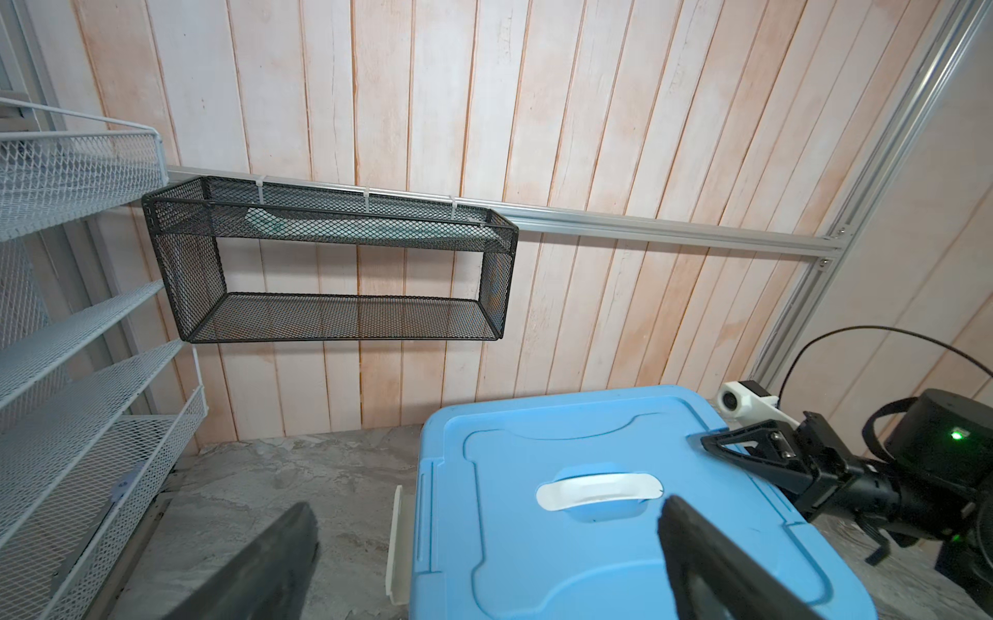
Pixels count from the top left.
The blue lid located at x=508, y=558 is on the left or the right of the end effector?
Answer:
Right
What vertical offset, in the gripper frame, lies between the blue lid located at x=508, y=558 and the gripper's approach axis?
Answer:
Down: 20 cm
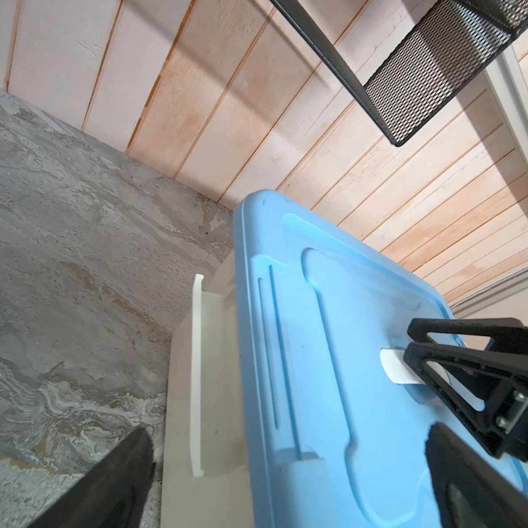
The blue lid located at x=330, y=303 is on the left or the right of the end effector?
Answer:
Right
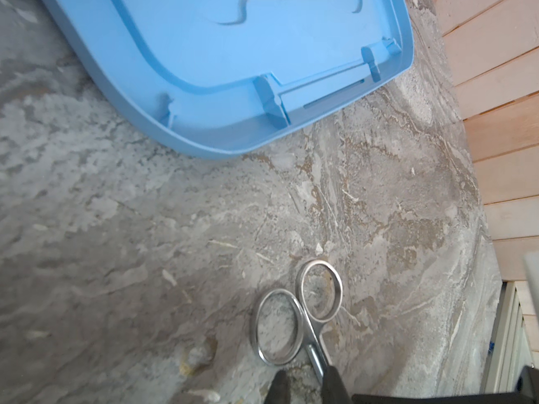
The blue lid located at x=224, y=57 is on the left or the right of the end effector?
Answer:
Left
